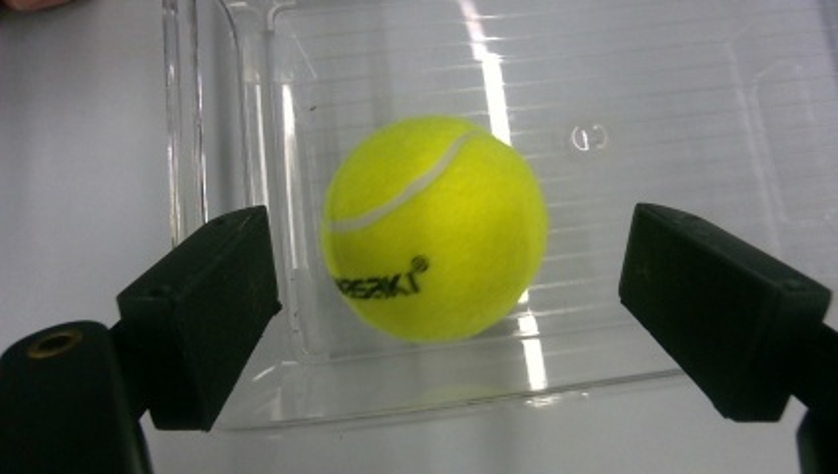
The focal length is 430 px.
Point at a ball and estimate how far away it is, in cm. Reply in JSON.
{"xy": [435, 230], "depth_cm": 9.2}
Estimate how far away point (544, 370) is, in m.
0.167
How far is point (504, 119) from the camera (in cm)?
18.2
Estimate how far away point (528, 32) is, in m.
0.188
